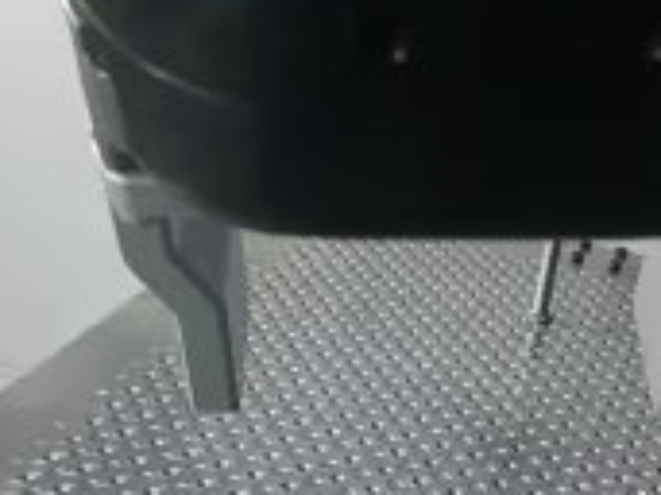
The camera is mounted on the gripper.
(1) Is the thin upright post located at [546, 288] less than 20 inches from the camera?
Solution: no
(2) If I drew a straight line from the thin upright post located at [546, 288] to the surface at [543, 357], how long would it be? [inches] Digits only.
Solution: 2.3
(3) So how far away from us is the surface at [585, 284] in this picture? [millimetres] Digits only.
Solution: 875
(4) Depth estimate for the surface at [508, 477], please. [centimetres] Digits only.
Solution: 63.8
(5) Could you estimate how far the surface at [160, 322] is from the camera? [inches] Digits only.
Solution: 29.9
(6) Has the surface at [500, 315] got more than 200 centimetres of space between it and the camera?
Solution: no
